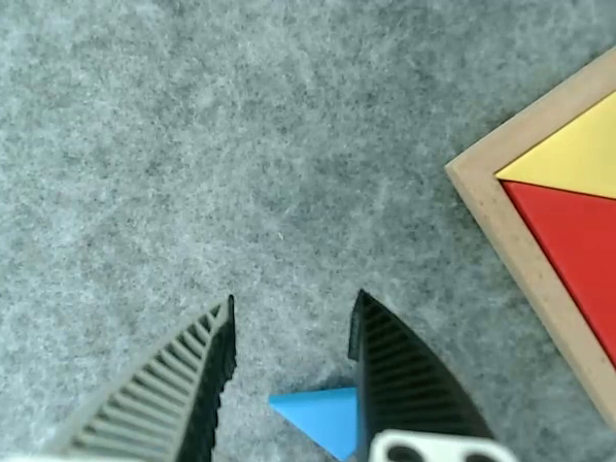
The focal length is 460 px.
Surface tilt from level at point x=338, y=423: 3 degrees
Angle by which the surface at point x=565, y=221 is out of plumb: 90 degrees
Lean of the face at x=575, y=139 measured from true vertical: 89 degrees
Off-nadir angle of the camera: 8 degrees
